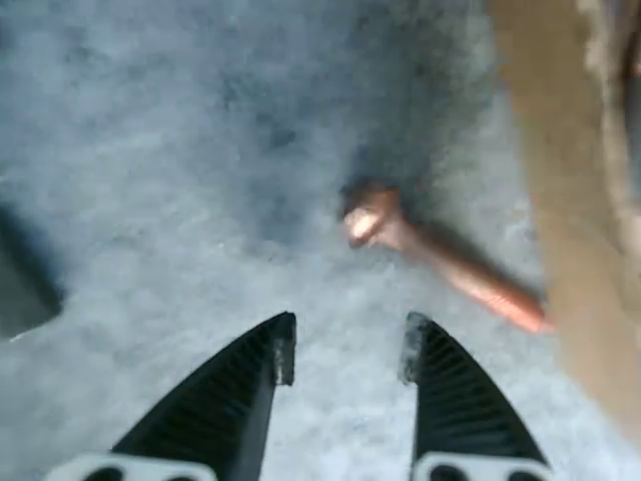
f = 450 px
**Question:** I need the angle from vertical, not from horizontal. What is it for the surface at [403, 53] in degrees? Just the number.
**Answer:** 90

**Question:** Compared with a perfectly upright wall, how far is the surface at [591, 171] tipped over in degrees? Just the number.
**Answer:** 4

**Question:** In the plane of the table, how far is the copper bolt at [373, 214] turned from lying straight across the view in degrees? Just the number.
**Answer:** 29

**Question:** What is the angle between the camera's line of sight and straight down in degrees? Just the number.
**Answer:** 19

